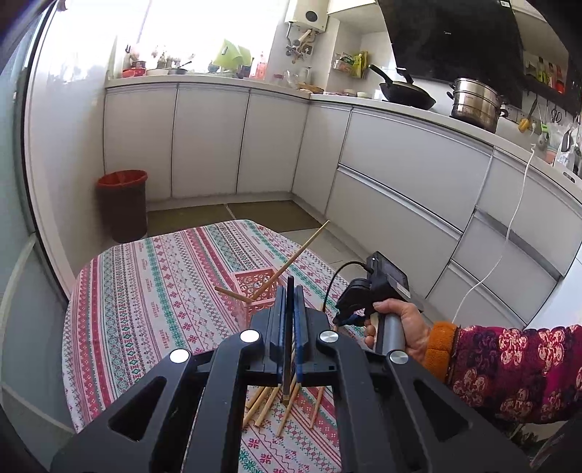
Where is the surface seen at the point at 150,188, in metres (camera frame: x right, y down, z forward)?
(-0.789, -0.277, 1.061)

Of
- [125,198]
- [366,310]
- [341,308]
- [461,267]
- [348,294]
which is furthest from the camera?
[125,198]

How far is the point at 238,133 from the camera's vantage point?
45.76 inches

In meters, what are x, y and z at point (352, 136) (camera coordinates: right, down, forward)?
(0.310, -0.516, 1.027)

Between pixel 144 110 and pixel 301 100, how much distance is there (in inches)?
36.39

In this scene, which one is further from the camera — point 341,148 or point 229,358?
point 341,148

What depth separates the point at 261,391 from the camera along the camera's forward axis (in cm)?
27.7

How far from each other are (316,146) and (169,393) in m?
1.377

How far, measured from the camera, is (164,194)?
112.8 centimetres

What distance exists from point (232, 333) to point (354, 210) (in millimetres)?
908

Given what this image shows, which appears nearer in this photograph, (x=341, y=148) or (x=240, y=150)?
(x=341, y=148)

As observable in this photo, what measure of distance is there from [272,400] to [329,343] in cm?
28.2

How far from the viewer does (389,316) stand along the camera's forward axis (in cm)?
27.1

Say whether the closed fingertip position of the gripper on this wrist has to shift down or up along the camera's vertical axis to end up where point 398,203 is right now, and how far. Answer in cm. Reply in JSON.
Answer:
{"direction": "up", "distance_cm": 17.9}

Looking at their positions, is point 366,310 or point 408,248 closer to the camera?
point 366,310

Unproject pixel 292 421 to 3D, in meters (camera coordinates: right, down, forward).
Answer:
(0.002, 0.263, 0.243)

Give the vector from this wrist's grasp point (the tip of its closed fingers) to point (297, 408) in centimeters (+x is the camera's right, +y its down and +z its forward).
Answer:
(0.9, 21.8, 13.3)

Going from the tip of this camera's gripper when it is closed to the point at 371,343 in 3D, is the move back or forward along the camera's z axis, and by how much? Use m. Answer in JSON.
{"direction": "forward", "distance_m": 0.136}

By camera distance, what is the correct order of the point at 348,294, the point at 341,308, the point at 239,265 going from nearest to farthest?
the point at 348,294
the point at 341,308
the point at 239,265

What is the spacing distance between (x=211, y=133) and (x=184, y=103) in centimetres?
23.6

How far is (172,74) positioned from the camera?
0.998 meters

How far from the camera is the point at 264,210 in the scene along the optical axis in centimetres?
142.7

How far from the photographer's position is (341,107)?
40.91 inches

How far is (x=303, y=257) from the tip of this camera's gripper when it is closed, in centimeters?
47.7

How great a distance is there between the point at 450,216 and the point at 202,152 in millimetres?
1234

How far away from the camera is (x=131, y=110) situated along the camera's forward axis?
2.530ft

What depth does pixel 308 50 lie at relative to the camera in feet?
4.737
